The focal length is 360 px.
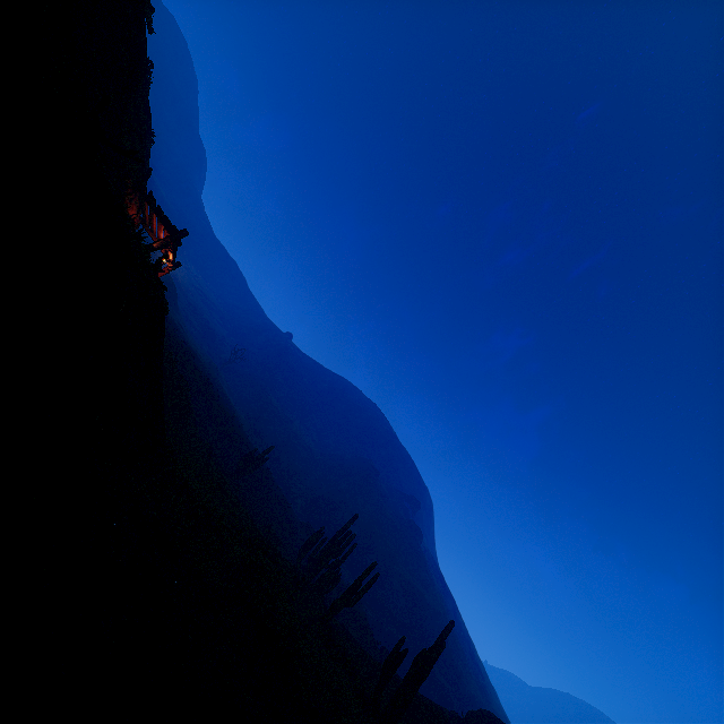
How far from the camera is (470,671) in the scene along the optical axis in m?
57.7

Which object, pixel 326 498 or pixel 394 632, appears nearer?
pixel 394 632

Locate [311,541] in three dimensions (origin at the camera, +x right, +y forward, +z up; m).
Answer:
(-3.56, 25.62, -12.69)

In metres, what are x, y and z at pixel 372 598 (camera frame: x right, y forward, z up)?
(1.43, 48.16, -31.53)

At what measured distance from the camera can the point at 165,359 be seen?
20.3 m

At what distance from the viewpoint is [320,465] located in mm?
68500

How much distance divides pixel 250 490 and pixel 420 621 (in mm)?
32713

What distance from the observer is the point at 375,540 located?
5853cm

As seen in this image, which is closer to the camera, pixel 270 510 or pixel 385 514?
pixel 270 510

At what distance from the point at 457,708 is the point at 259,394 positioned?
2177 inches

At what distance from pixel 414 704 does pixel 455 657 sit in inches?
1701

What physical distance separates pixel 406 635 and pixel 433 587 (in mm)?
18632

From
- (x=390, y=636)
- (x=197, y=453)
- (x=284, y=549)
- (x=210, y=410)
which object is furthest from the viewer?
(x=390, y=636)

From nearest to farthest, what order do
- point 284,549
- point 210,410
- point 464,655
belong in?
point 284,549 < point 210,410 < point 464,655

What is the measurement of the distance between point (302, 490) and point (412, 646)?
2523cm

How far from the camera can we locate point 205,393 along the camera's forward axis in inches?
1352

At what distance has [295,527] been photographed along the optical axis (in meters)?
38.9

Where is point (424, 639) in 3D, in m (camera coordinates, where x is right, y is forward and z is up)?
(8.21, 47.34, -36.32)

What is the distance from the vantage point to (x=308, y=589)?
21875 millimetres

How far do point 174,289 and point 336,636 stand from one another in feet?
189

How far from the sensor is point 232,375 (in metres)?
73.1

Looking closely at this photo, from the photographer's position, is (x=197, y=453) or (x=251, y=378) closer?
(x=197, y=453)

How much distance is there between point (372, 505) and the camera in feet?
217
